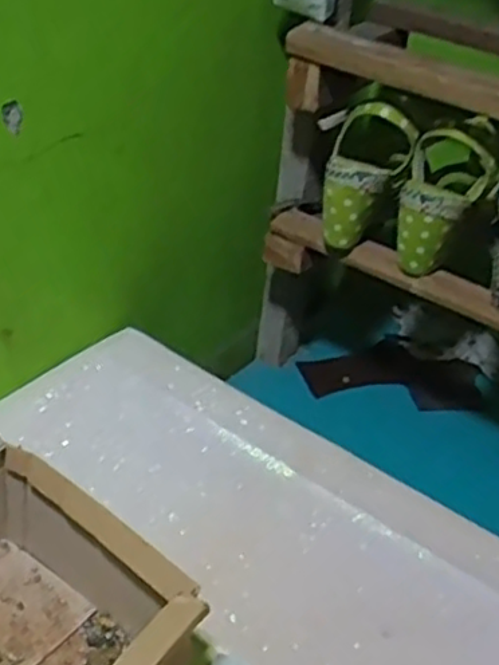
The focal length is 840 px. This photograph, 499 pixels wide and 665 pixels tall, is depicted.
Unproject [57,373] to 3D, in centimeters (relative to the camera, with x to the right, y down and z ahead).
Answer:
(-18.7, 4.0, 81.2)

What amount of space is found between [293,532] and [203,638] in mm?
129

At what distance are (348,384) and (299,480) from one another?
365mm

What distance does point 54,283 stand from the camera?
792 millimetres

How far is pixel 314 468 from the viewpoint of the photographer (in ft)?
2.455

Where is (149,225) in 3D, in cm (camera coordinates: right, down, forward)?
(-10.4, -11.0, 88.2)

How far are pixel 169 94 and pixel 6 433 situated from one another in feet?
1.178

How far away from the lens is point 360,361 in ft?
3.660

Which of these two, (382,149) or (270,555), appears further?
(382,149)

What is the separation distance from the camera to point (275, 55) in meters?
0.895

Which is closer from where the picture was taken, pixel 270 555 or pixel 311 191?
pixel 270 555

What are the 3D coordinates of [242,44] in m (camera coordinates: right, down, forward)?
(-0.008, -0.290, 0.873)

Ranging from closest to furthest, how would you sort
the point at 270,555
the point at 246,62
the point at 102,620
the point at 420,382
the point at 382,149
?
1. the point at 102,620
2. the point at 270,555
3. the point at 246,62
4. the point at 382,149
5. the point at 420,382

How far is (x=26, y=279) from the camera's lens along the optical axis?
762 mm

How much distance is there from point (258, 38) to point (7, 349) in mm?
405

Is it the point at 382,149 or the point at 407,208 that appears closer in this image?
the point at 407,208

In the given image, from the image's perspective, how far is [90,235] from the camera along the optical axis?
2.641 ft

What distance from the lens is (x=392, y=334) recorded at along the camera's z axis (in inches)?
46.08

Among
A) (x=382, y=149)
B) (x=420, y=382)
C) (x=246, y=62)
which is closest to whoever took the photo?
(x=246, y=62)

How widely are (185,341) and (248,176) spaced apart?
20.8 centimetres

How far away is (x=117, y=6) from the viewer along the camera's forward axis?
0.692m

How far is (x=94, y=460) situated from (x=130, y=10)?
0.381m

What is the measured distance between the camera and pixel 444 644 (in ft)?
2.052
